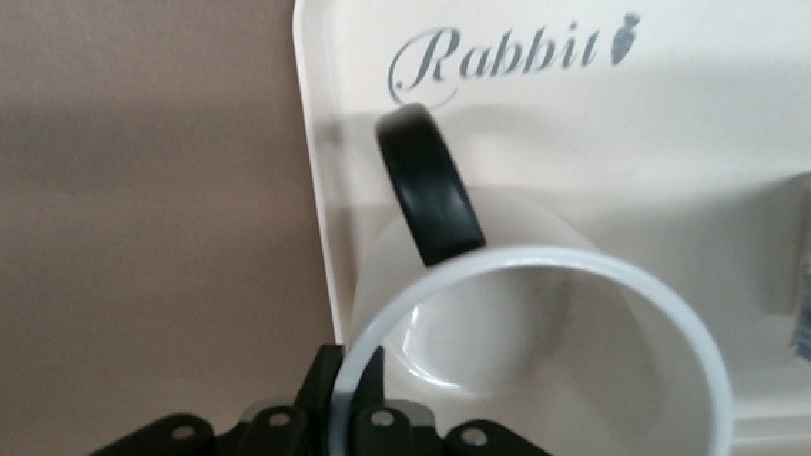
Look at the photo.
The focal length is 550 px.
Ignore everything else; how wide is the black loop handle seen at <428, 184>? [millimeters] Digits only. 15
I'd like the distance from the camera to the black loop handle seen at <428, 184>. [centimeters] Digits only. 12.2
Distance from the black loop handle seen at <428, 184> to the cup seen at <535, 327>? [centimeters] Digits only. 10.8
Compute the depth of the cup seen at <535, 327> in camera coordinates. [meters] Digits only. 0.204
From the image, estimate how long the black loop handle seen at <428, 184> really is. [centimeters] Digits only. 3.6
